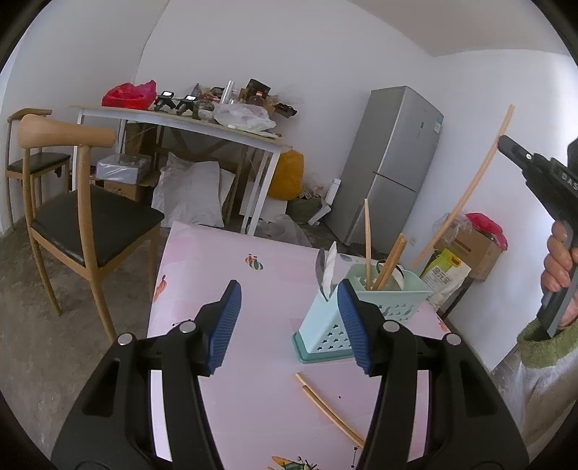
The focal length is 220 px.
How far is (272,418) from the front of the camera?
7.20 inches

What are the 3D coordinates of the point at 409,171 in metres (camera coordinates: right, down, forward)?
(1.093, -0.539, 1.788)

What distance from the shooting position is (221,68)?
1614mm

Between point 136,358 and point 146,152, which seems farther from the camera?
point 146,152

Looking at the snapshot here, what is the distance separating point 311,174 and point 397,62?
5.807ft

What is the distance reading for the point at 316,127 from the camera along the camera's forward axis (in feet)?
6.67

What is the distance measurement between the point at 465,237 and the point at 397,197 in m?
0.82

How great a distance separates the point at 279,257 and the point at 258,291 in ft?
0.48

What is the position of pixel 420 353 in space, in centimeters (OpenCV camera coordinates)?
(4.9, 4.7, 6.4)

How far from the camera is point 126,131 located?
1256 mm

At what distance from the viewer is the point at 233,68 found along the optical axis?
5.379 feet

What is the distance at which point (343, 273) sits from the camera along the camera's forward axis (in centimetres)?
55.5

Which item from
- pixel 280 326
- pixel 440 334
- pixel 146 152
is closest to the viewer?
pixel 280 326

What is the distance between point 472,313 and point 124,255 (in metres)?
2.01

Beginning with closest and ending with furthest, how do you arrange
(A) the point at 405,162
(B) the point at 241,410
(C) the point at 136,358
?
(C) the point at 136,358 < (B) the point at 241,410 < (A) the point at 405,162

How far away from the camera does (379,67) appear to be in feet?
6.00

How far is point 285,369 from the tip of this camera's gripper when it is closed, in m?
0.20

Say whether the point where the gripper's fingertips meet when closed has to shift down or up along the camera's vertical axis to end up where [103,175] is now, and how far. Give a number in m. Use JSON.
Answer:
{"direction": "up", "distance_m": 0.338}

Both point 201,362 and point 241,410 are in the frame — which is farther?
point 241,410

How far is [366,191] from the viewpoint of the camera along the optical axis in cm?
184.4

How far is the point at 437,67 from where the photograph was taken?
172.7 centimetres

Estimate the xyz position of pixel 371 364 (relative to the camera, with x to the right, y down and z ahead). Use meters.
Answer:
(0.028, 0.047, 0.063)

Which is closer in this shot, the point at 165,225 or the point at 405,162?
the point at 165,225

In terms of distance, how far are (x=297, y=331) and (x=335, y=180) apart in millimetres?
2009

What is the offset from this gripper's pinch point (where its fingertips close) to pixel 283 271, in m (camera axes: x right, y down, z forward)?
(-0.014, 0.055, 0.346)

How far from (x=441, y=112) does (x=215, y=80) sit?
2338 millimetres

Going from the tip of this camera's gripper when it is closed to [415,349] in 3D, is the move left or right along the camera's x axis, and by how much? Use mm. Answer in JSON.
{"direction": "right", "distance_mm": 44}
